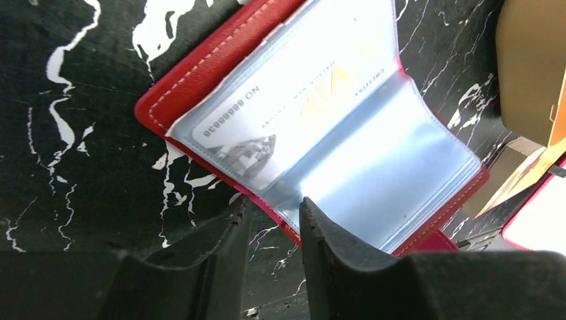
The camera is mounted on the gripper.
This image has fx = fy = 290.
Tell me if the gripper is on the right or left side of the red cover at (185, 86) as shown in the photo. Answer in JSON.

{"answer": "right"}

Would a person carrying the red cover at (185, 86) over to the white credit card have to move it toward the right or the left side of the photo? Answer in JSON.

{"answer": "right"}

